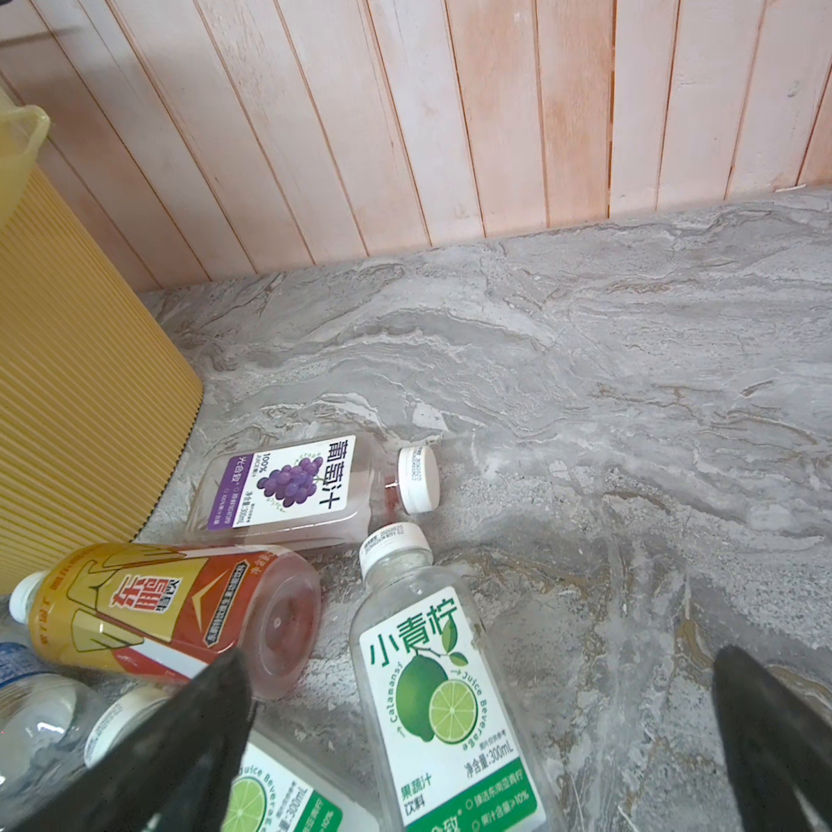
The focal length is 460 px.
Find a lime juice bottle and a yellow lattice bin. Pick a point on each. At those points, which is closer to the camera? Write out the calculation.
Lime juice bottle: at (458, 767), depth ≈ 19.3 cm
Yellow lattice bin: at (23, 394), depth ≈ 27.3 cm
Comparison: 19.3 < 27.3
Closer: lime juice bottle
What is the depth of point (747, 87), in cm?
41.6
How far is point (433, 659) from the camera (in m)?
0.219
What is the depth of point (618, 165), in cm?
46.8
